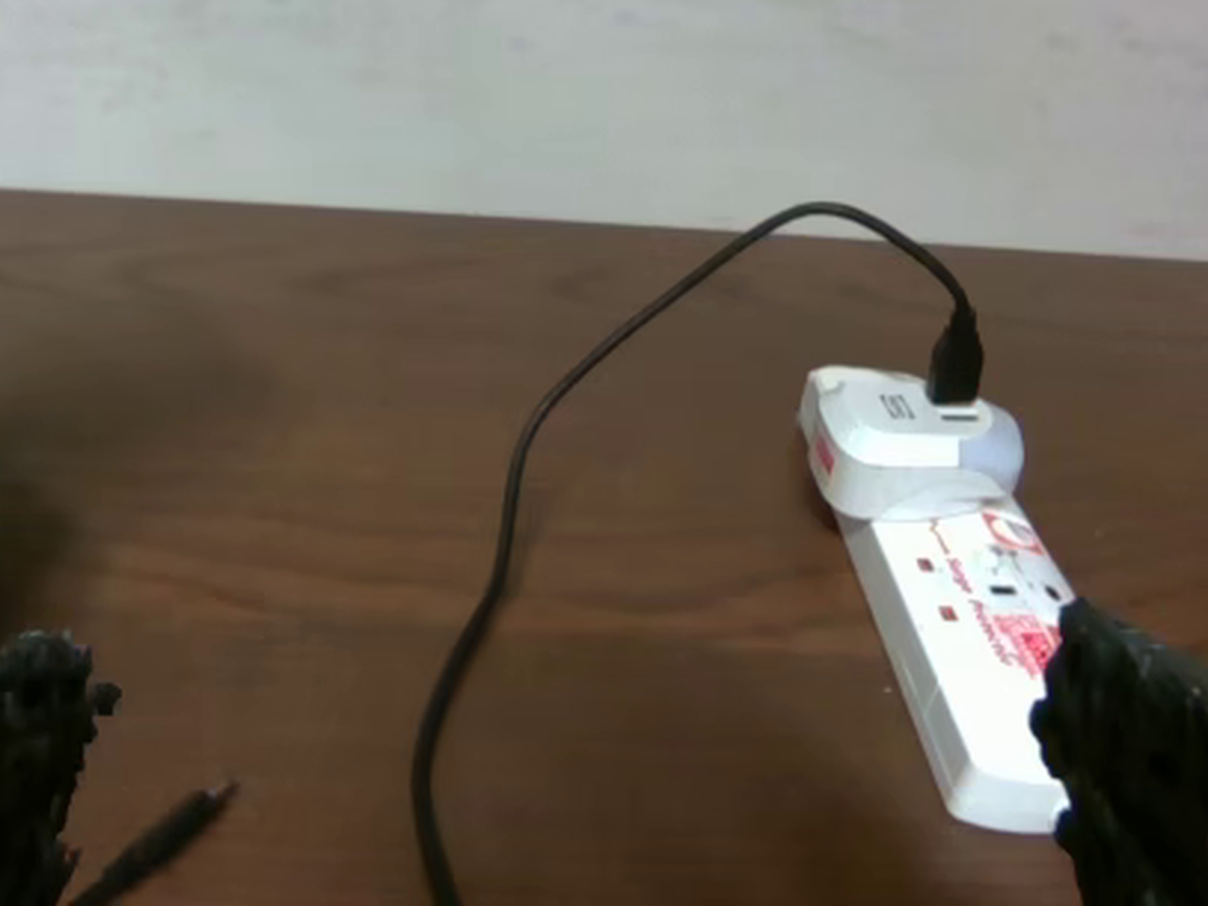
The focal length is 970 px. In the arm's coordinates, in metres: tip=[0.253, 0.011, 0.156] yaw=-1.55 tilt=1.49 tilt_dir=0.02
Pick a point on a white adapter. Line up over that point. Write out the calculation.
White adapter: at (915, 461)
Spot straight below the gripper: below the image
Offset right in the image: about 0.135 m
Offset up in the image: about 0.216 m
Image right, in the arm's axes = (cos(yaw), sin(yaw)) = (cos(-1.55), sin(-1.55)) = (0.021, -1.000)
Image up, in the arm's axes = (-sin(yaw), cos(yaw)) = (1.000, 0.021)
Move = offset right * image right + offset up * image up = 0.135 * (0.021, -1.000) + 0.216 * (1.000, 0.021) = (0.219, -0.130) m
Target = tip + move = (0.253, 0.011) + (0.219, -0.130) = (0.472, -0.119) m
Distance to move = sqrt(0.219^2 + (-0.130)^2) = 0.255 m
Lined up before the move (within 0.02 m)? 0.255 >= 0.02, so no
